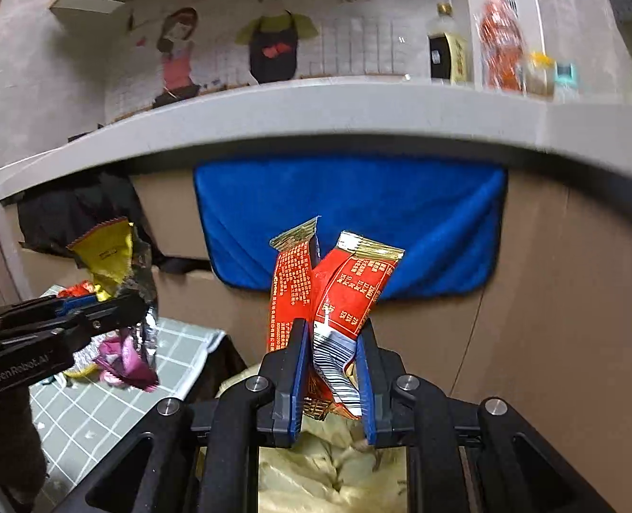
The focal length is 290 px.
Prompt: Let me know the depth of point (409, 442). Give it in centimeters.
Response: ~6.2 cm

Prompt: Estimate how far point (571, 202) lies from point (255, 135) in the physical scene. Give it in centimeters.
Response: ~32.3 cm

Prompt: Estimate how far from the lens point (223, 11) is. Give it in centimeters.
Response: ~69.0 cm

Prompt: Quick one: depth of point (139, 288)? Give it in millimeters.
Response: ~157 mm

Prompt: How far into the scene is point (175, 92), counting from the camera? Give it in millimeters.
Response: ~855 mm

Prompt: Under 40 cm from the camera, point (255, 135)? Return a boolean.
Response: True

